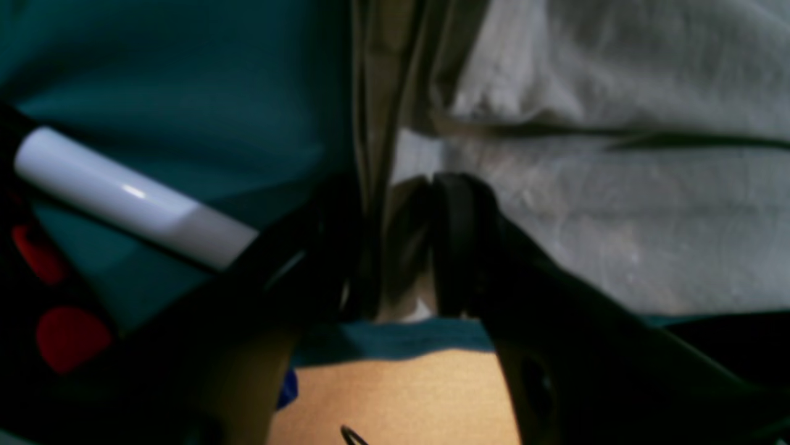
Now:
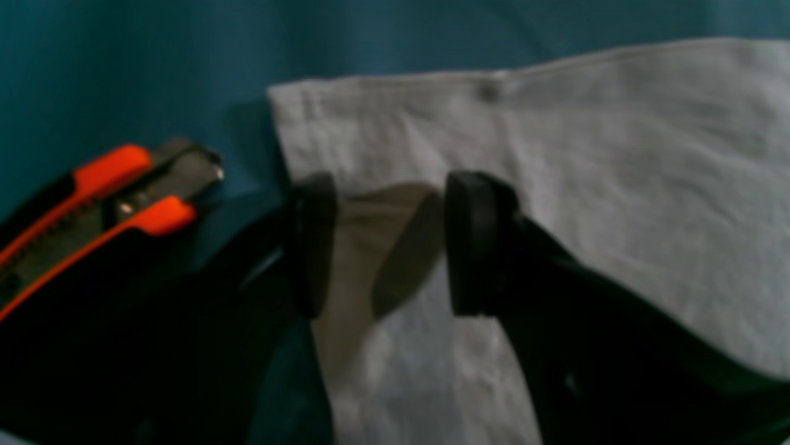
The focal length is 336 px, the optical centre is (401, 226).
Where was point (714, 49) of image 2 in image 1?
out of view
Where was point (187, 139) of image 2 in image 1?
moved
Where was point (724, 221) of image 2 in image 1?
out of view
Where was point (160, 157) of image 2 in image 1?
moved
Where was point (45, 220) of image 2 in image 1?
moved
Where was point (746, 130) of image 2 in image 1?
out of view
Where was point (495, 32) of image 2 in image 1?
out of view
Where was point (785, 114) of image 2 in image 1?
out of view
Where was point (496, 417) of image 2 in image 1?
out of view
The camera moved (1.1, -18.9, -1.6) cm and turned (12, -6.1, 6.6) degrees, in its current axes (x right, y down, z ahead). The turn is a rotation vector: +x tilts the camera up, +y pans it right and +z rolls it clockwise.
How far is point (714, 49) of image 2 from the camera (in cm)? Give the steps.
Same point in image 1: out of view, so can't triangulate
Depth by eye ≈ 12.7 cm
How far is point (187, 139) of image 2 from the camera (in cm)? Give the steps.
Same point in image 1: it moved, so can't triangulate
Depth by eye ≈ 11.7 cm
